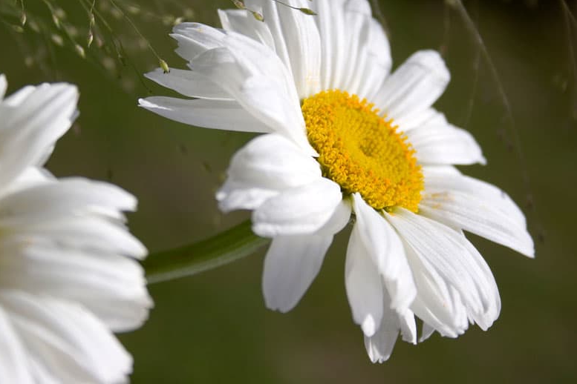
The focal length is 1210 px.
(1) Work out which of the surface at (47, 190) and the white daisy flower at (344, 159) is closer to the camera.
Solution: the surface at (47, 190)
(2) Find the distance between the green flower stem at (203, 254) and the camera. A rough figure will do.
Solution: 184 millimeters
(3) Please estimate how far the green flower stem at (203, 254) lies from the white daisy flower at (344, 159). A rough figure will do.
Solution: 32 millimeters
